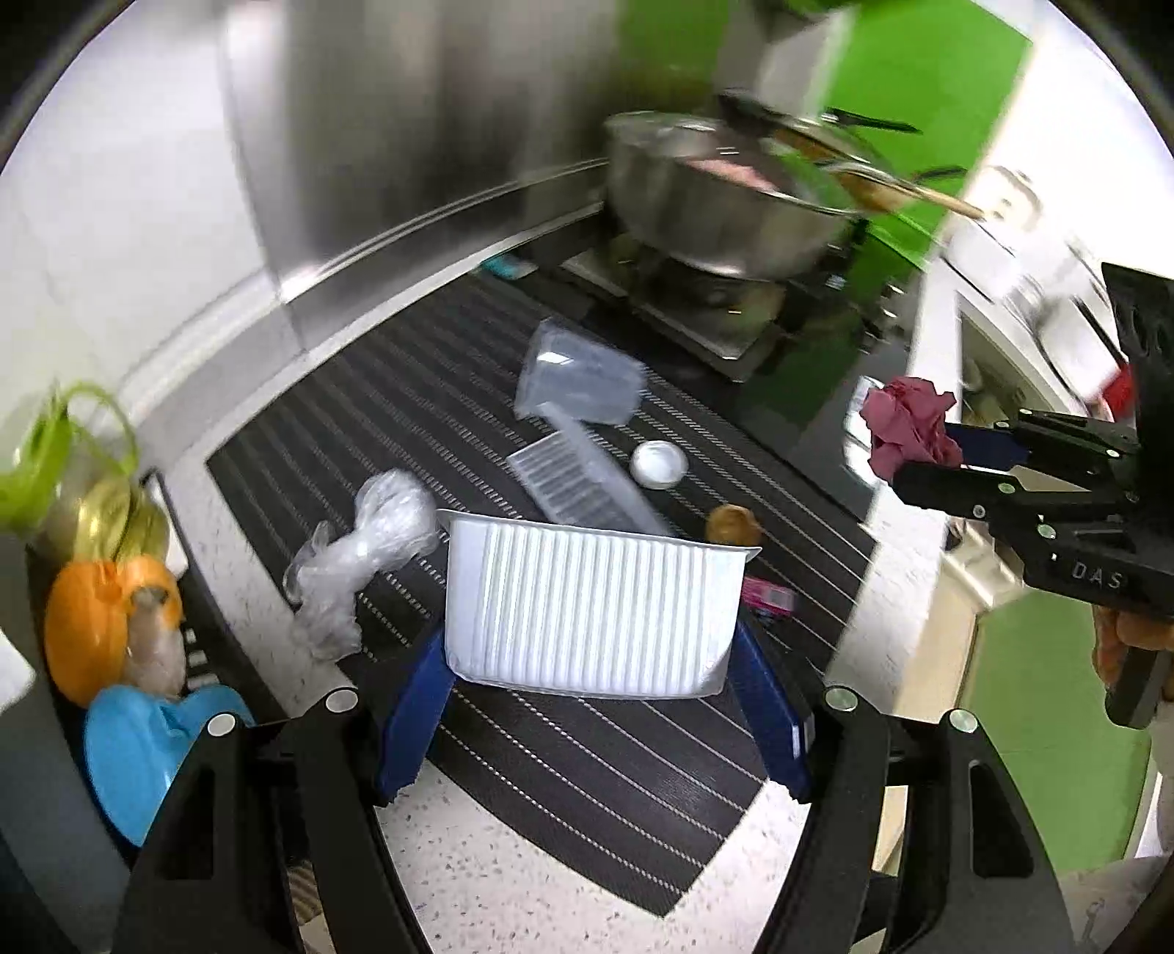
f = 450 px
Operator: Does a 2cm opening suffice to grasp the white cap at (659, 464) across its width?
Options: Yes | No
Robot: No
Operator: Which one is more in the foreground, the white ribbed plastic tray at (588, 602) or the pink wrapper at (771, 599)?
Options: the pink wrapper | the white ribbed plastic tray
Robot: the white ribbed plastic tray
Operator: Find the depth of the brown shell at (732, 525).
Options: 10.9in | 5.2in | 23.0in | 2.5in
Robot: 10.9in
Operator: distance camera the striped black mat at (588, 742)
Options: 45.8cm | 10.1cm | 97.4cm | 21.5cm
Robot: 21.5cm
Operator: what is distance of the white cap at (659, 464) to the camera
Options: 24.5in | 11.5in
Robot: 11.5in
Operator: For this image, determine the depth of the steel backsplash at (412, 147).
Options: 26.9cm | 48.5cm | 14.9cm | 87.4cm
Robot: 26.9cm
